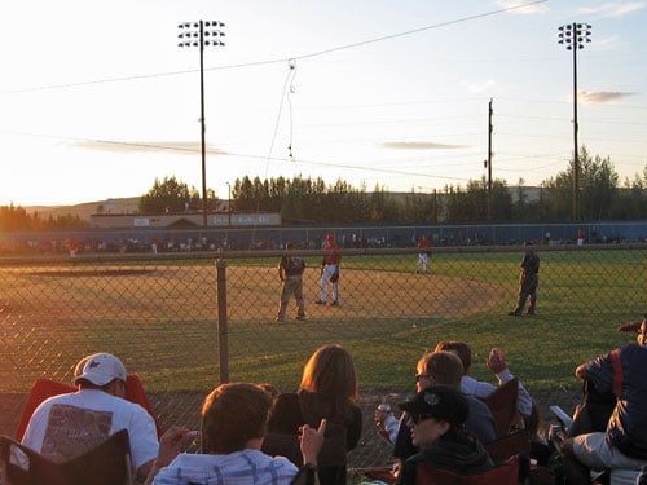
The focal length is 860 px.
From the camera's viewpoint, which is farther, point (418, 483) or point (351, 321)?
point (351, 321)

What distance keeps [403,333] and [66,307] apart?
483 inches

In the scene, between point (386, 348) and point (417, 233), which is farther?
point (417, 233)

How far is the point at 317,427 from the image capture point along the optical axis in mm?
4758

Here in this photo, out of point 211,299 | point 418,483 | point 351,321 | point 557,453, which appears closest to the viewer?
point 418,483

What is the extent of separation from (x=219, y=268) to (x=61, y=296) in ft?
76.5

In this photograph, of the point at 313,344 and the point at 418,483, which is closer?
the point at 418,483

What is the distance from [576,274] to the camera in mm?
31180

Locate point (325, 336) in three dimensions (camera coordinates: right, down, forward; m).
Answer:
(0.04, 1.84, 16.74)

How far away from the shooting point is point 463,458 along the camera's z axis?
144 inches

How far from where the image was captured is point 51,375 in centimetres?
1246

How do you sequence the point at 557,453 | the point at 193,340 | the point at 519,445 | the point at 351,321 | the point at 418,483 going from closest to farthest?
the point at 418,483, the point at 519,445, the point at 557,453, the point at 193,340, the point at 351,321

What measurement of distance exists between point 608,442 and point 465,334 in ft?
36.1

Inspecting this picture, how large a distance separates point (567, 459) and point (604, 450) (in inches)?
15.6

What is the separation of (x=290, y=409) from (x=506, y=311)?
15.8 m

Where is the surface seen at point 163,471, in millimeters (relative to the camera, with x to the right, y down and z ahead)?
(-643, 923, 3496)

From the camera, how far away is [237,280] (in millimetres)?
34006

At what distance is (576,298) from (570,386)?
1292 centimetres

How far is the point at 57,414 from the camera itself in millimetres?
4351

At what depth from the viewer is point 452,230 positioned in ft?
223

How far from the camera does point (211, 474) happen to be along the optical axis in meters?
3.43

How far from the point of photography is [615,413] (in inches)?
192

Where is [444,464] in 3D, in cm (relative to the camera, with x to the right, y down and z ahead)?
(51, 95, 365)
